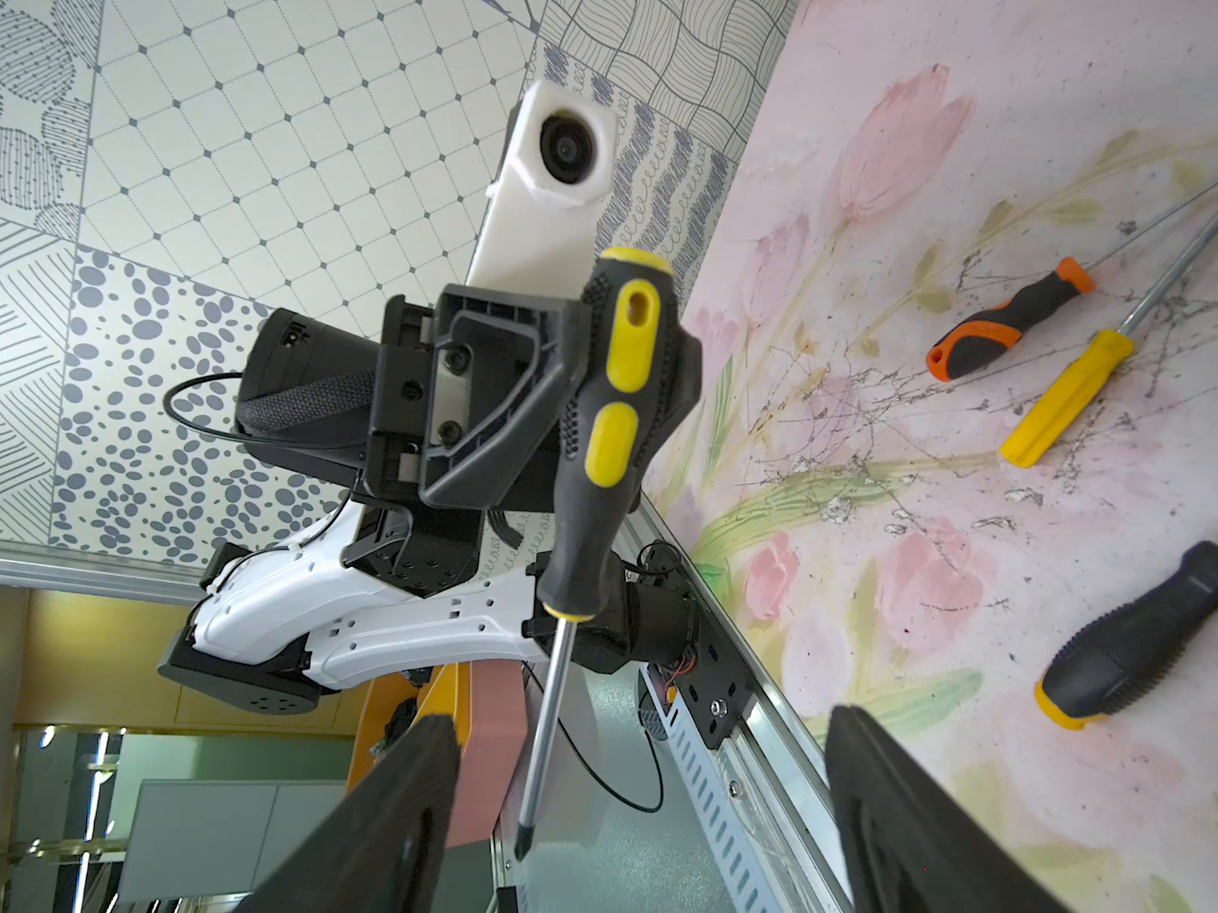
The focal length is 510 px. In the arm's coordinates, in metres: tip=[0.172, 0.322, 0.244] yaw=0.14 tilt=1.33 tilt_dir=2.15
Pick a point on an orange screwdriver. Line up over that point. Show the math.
Orange screwdriver: at (995, 328)
Spot straight below the gripper: (1180, 790)
Offset right in the image ~ 0.025 m, ignoring height (the point only appears left of the landing spot because of the viewpoint)
Offset up in the image ~ 0.192 m
Image right, in the arm's axes = (cos(yaw), sin(yaw)) = (cos(0.14), sin(0.14)) = (0.990, 0.140)
Image up, in the arm's axes = (-sin(yaw), cos(yaw)) = (-0.140, 0.990)
Move = offset right * image right + offset up * image up = 0.025 * (0.990, 0.140) + 0.192 * (-0.140, 0.990) = (-0.002, 0.194) m
Target = tip + move = (0.172, 0.322) + (-0.002, 0.194) = (0.170, 0.516) m
Distance to move = sqrt((-0.002)**2 + 0.194**2) = 0.194 m
Lined up to begin with (within 0.02 m)? 0.194 >= 0.02, so no
